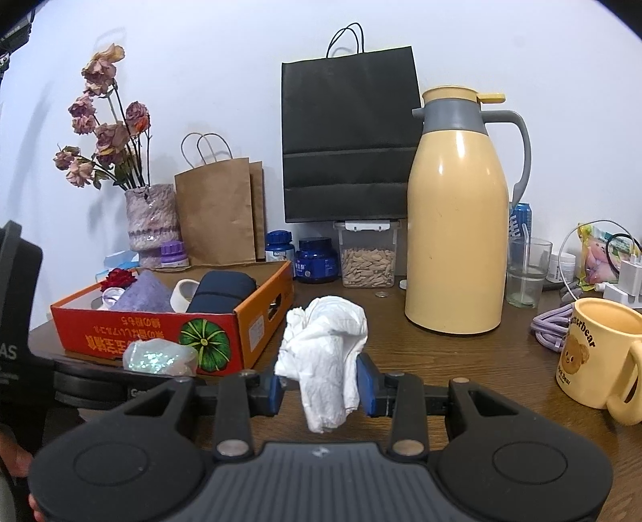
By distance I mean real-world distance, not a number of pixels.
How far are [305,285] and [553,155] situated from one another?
64.7cm

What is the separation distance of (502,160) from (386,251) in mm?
349

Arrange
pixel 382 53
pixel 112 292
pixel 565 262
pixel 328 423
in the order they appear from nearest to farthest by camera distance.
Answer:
pixel 328 423 → pixel 112 292 → pixel 382 53 → pixel 565 262

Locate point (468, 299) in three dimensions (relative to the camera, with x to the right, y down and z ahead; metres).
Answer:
(0.172, 0.011, 0.322)

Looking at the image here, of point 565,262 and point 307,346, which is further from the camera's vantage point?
point 565,262

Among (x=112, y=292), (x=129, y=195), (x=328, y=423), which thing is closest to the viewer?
(x=328, y=423)

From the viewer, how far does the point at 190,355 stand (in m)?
0.211

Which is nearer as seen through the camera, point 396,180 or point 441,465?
point 441,465

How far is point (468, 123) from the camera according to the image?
11.16 inches

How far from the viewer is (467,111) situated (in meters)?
0.281

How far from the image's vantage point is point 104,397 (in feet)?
0.358

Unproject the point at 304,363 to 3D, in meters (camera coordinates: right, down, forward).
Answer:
(-0.007, 0.029, 0.114)

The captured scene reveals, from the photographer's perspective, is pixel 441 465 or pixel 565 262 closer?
pixel 441 465

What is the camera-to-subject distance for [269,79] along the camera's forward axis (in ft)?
1.770

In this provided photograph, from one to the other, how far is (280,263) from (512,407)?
423 millimetres

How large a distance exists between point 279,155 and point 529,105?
594 millimetres

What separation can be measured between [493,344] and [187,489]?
0.351 metres

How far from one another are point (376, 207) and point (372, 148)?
0.341 ft

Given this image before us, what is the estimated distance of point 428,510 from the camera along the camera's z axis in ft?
0.122

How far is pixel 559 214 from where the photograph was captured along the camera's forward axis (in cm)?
51.5

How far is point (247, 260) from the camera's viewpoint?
596 millimetres

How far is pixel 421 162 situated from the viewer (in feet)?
1.069

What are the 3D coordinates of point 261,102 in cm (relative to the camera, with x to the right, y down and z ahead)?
(-13.5, -41.9, 56.1)
